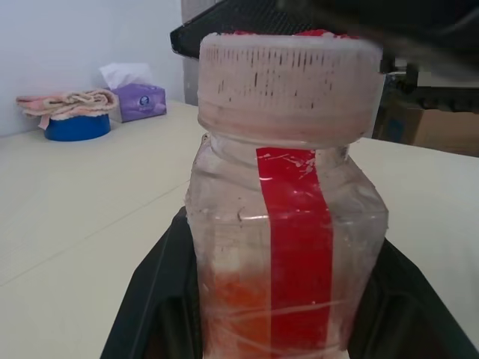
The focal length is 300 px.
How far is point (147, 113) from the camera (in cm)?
69.5
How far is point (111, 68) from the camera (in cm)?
66.0
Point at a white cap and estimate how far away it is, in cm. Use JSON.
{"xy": [290, 89], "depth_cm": 5.6}
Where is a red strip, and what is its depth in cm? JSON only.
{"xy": [300, 218], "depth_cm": 5.7}
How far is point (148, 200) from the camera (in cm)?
36.8
